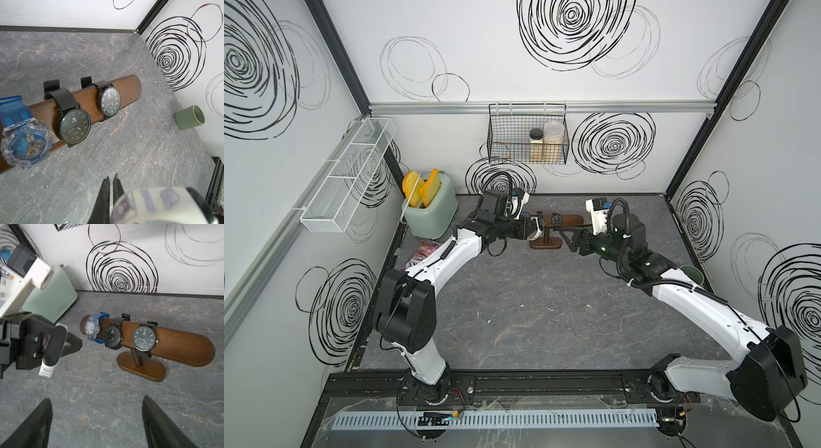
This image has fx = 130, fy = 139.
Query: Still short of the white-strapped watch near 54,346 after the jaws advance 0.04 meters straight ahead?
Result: yes
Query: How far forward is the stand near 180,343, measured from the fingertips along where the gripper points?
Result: 0.113 meters
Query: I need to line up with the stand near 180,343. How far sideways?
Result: right 0.125 meters
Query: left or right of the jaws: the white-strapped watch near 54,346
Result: left
